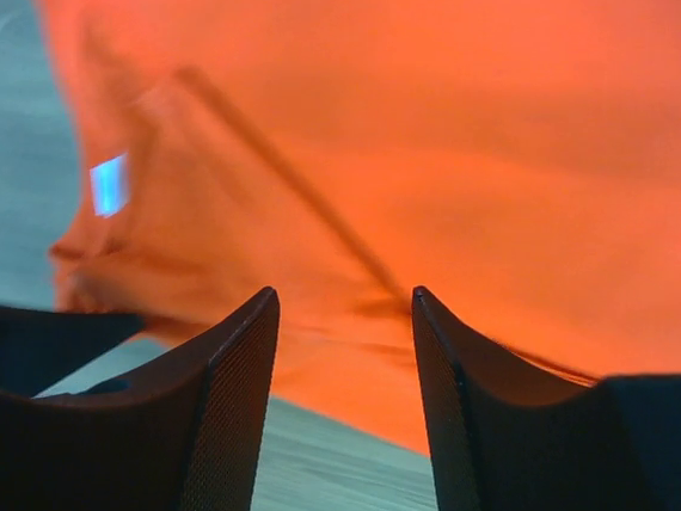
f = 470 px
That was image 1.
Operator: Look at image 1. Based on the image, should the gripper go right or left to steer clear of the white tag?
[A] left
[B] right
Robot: B
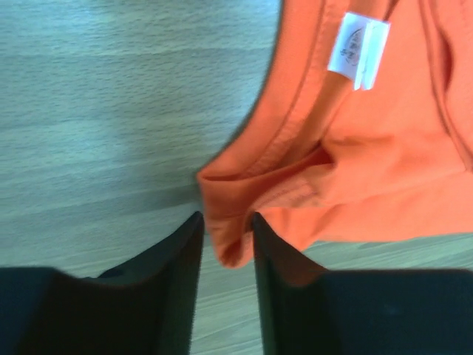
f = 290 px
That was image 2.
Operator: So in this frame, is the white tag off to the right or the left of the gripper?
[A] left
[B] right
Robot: B
